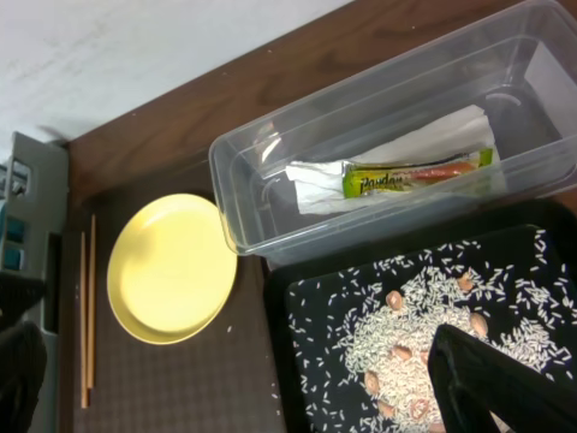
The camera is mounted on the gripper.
Which side of the fingers is the black tray at (x=541, y=214) on, and how far over? A rough figure will do. 11 inches to the right.
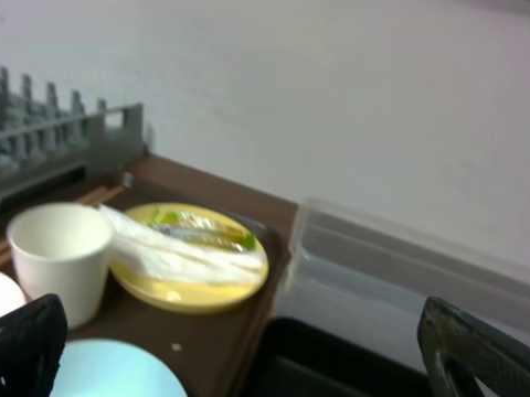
Which side of the fingers is the light blue bowl at (x=106, y=367) on, and how far over? A rough figure will do. 4 inches to the left.
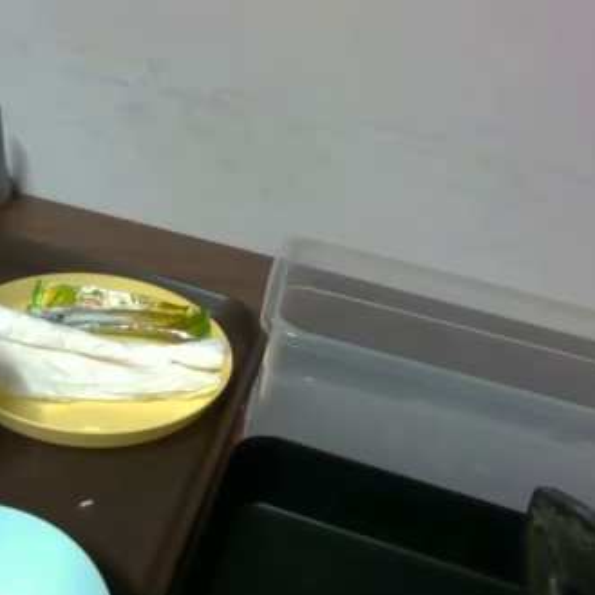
Which side of the fingers is the light blue bowl at (x=18, y=563) on, and how far over? A rough figure will do. 3 inches to the left.
